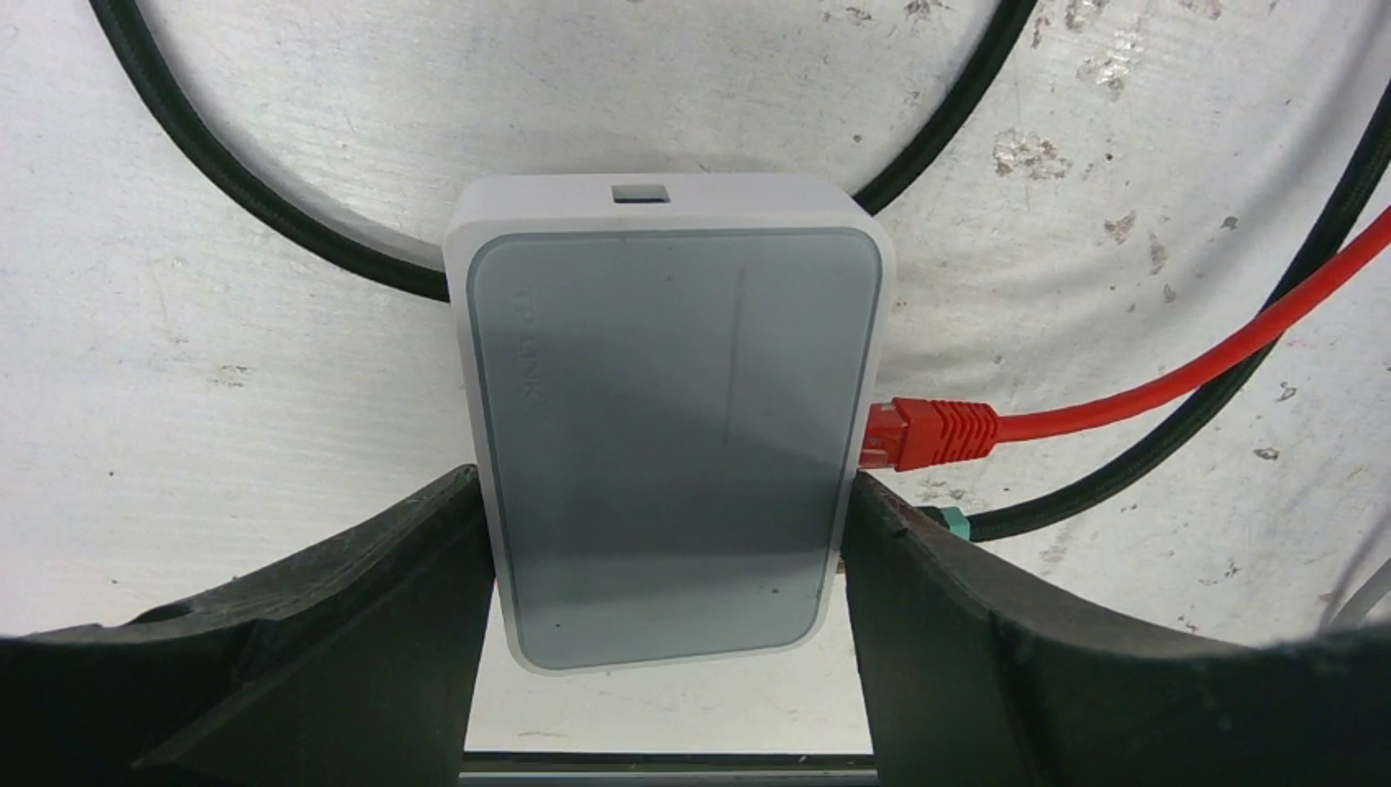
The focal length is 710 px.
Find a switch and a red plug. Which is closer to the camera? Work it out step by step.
Switch: pixel (665, 433), depth ≈ 12.3 cm
Red plug: pixel (927, 430), depth ≈ 14.5 cm
Comparison: 12.3 < 14.5
Closer: switch
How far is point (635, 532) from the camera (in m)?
0.13
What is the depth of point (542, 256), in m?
0.10
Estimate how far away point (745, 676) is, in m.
0.25
